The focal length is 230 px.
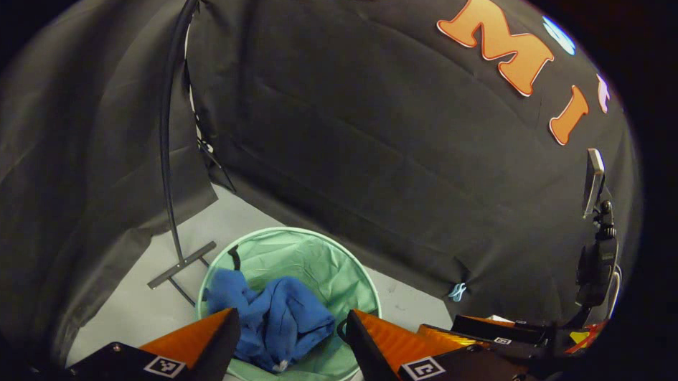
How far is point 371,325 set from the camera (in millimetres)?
112

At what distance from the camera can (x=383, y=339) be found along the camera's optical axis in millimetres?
93

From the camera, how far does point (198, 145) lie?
0.429 m

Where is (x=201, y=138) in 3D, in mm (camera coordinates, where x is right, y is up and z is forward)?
(-303, 144, 442)

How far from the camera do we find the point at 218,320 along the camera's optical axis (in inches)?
3.83

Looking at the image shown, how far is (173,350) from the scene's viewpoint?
5.5 cm

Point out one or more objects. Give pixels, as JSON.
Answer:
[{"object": "thin black stand pole", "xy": [166, 161]}, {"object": "round pale-green laundry hamper", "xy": [343, 283]}, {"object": "crumpled blue knit garment", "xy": [278, 317]}]

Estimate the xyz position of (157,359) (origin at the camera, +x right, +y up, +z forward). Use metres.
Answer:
(-0.065, -0.073, 0.041)

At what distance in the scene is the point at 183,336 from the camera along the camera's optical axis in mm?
70

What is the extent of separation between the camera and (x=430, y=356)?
0.215ft

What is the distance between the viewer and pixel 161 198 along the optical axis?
41.0 cm
